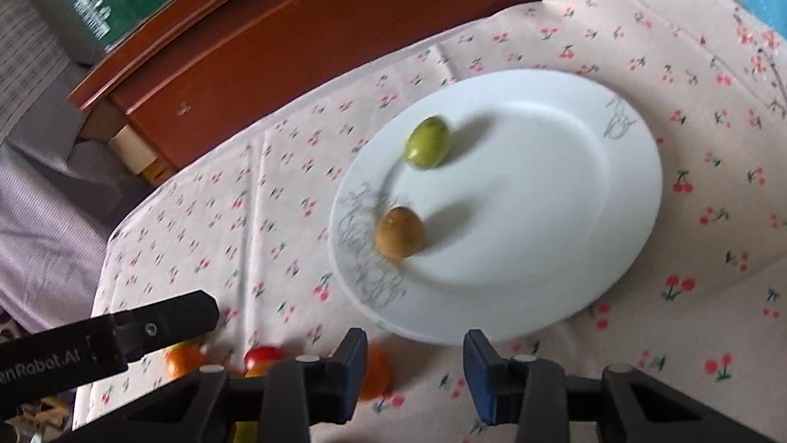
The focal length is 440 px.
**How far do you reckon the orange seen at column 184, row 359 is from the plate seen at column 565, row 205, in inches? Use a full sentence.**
The segment joining the orange seen at column 184, row 359 and the plate seen at column 565, row 205 has a length of 10.2 in.

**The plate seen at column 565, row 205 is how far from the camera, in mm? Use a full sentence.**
The plate seen at column 565, row 205 is at a depth of 232 mm.

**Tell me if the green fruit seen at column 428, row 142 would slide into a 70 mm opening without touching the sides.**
yes

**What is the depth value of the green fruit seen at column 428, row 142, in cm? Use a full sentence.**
Seen from the camera, the green fruit seen at column 428, row 142 lies at a depth of 27.8 cm.

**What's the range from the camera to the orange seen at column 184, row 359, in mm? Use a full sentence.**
The distance between the lens and the orange seen at column 184, row 359 is 258 mm.

